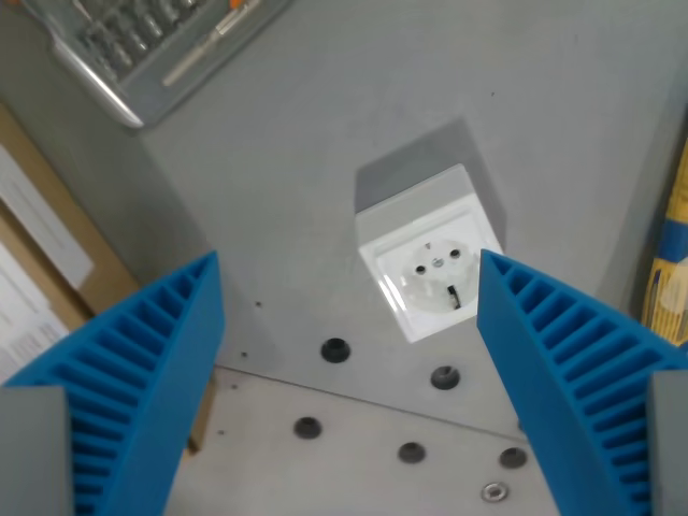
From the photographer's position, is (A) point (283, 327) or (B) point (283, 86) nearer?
(B) point (283, 86)

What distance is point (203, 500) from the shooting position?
44.3cm

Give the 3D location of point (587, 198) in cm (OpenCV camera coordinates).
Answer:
(12.9, -3.6, 35.0)

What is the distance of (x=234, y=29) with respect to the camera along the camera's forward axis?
0.978 feet

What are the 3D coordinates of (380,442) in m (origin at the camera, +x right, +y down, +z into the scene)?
(0.021, 0.114, 0.421)

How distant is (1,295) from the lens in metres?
0.308

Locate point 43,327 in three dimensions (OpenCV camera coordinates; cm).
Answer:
(-14.6, 3.0, 31.5)

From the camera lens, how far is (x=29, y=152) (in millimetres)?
330

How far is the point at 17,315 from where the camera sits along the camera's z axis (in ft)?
1.024

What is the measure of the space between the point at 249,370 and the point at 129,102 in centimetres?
17.2

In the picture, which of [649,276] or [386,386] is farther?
[386,386]

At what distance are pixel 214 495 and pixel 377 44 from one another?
30.8 cm

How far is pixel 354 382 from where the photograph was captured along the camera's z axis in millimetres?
402

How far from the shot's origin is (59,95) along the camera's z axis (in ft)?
1.077

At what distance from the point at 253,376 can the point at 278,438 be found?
0.050 m

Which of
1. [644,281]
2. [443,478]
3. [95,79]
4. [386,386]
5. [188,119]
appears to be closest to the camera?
[95,79]

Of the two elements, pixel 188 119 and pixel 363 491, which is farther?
pixel 363 491

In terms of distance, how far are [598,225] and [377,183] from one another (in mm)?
123

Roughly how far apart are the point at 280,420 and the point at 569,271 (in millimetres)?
199

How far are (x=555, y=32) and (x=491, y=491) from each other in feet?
0.954

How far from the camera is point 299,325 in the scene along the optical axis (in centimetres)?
38.5

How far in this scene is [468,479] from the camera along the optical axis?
0.433m

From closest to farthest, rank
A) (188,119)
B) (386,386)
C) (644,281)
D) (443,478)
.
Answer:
1. (188,119)
2. (644,281)
3. (386,386)
4. (443,478)
